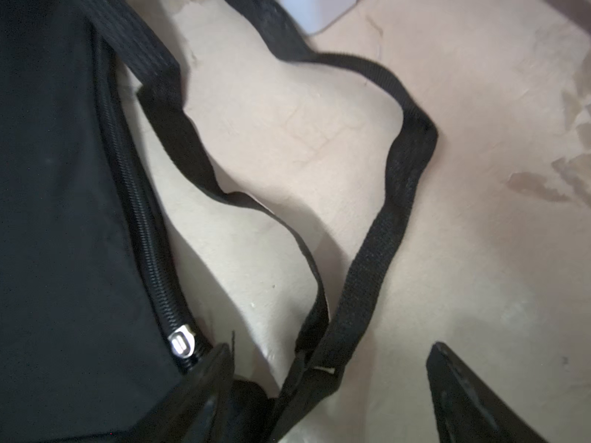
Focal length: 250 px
In the left-right direction, the black bag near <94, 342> is displaced from the claw by 11.1 cm to the left.
The approach-axis offset between the TCP and the black bag is 1.7 cm.
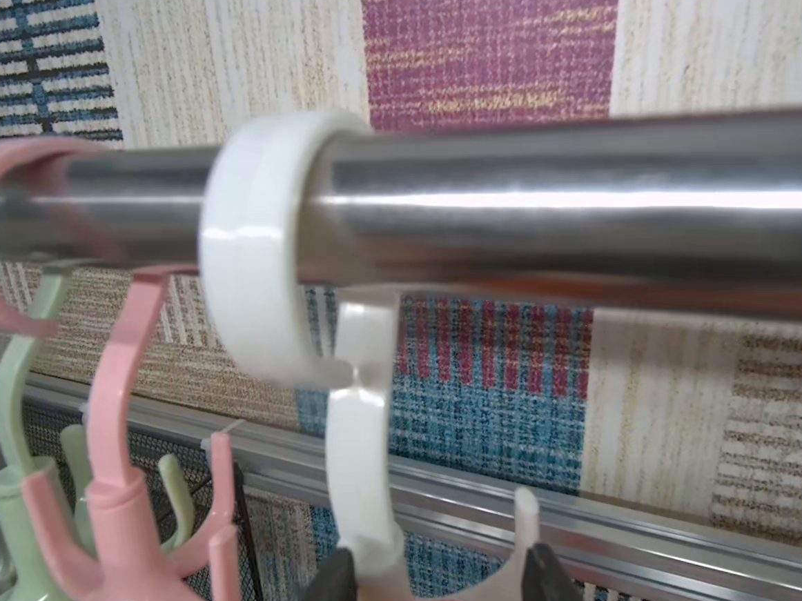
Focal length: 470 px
In the left-right direction, the pink hook near <128, 585> is displaced from the claw by 8.2 cm to the left.
The approach-axis offset between the TCP and the pink hook near <128, 585> is 1.5 cm.
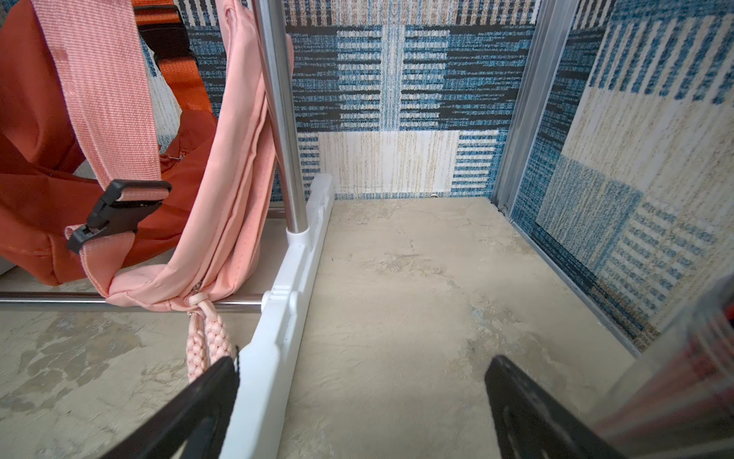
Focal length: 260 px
In the left-right direction, the strap near <161, 27> is displaced from the claw by 21.8 cm to the left.
The approach-axis offset between the TCP and the strap near <161, 27> is 26.9 cm.
